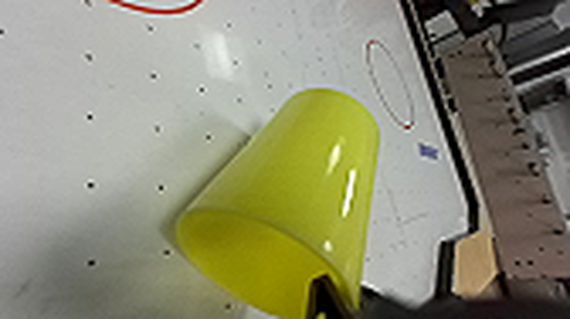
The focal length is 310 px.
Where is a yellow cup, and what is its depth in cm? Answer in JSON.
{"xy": [286, 212], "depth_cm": 11.0}
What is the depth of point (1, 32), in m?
0.099
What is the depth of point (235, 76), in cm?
17.7
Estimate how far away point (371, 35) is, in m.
0.390
